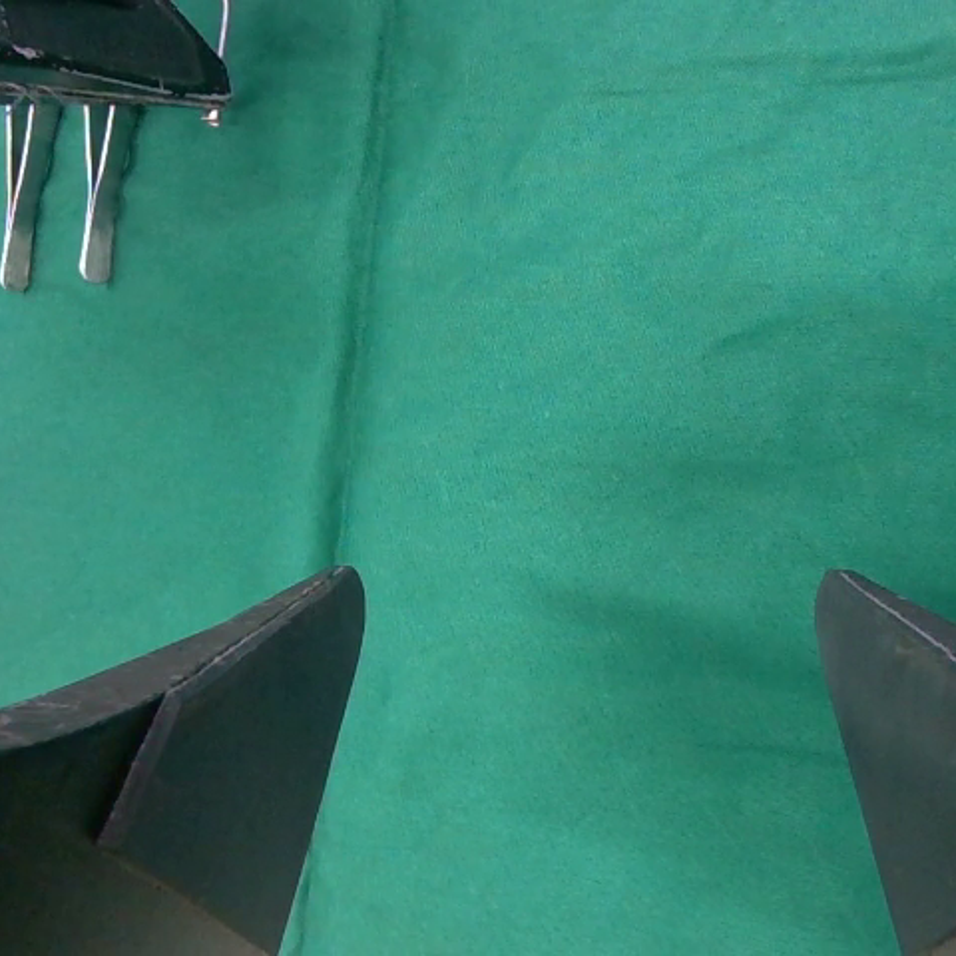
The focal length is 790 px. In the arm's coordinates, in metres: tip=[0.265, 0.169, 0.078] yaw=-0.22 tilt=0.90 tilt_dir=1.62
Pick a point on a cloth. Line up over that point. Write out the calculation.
Cloth: at (596, 319)
Spot straight below the gripper: (664, 537)
Gap right in the picture ≈ -0.021 m
Gap up in the picture ≈ 0.063 m
Picture right, in the arm's axes = (cos(yaw), sin(yaw)) = (cos(-0.22), sin(-0.22)) = (0.976, -0.218)
Picture up, in the arm's axes = (-sin(yaw), cos(yaw)) = (0.218, 0.976)
Move = gap right * picture right + gap up * picture up = -0.021 * (0.976, -0.218) + 0.063 * (0.218, 0.976) = (-0.007, 0.066) m
Goal = tip + move = (0.265, 0.169) + (-0.007, 0.066) = (0.258, 0.235) m
Length of the move = sqrt((-0.007)^2 + 0.066^2) = 0.066 m
Lined up before moving (within 0.02 m)? 0.066 >= 0.02, so no
